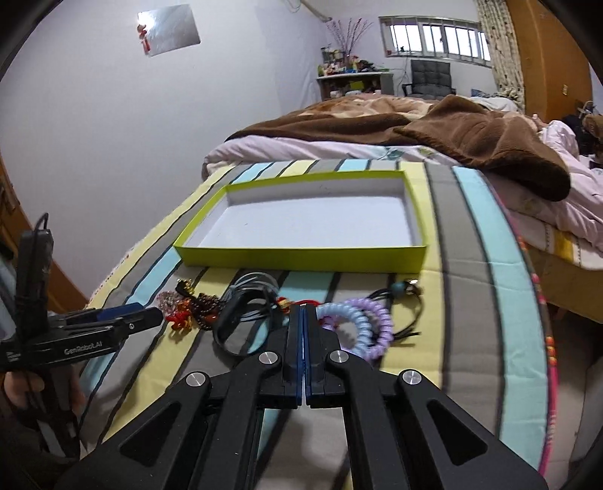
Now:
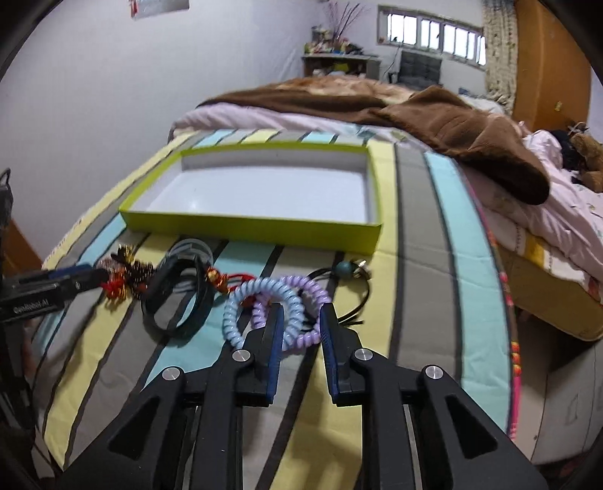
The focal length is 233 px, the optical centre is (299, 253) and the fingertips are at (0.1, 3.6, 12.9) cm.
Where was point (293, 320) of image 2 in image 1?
[362, 337]
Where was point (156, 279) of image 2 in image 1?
[226, 310]
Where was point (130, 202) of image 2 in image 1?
[183, 238]
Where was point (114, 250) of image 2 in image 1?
[172, 283]
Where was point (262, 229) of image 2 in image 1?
[319, 258]
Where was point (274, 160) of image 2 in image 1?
[316, 191]
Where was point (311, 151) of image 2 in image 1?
[349, 179]
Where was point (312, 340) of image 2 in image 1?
[378, 352]
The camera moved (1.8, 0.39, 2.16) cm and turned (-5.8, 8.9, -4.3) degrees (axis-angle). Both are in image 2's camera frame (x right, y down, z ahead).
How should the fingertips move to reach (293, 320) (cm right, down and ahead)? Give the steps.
In image 1: (362, 337)
Lens distortion: too large to triangulate
Depth ≈ 13.4 cm
Right of the camera ≈ -0.3 cm
Down from the camera ≈ 4.0 cm
Offset = (right, down, depth) - fingertips = (-0.3, 4.0, 13.4) - (0.1, 3.6, 12.9) = (-0.4, 0.4, 0.5) cm
Between the fingers? yes
